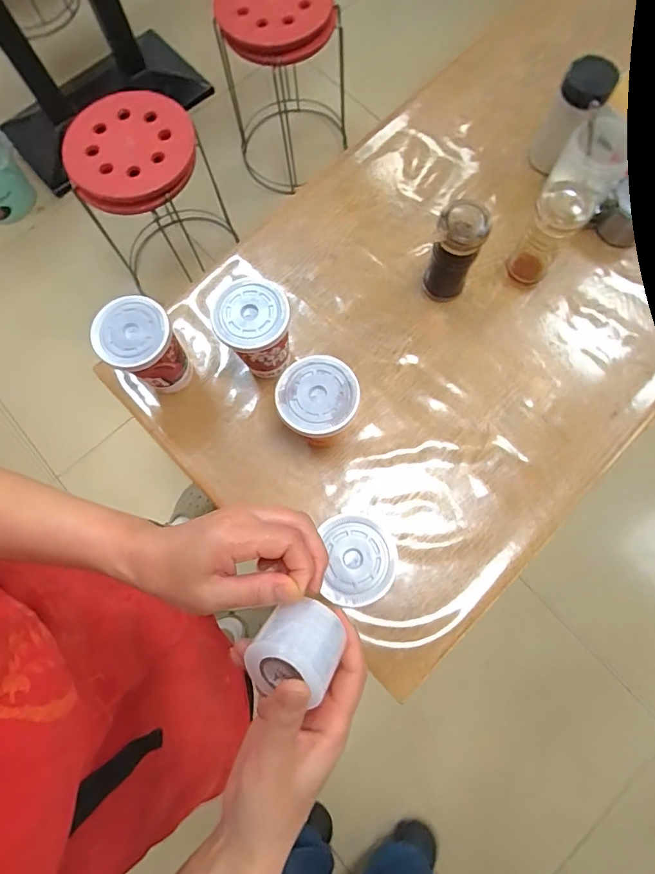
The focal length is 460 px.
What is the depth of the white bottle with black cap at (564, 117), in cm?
63.7
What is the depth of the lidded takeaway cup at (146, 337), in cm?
56.6
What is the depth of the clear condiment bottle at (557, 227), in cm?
58.2
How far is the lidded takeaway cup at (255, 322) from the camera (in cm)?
56.9
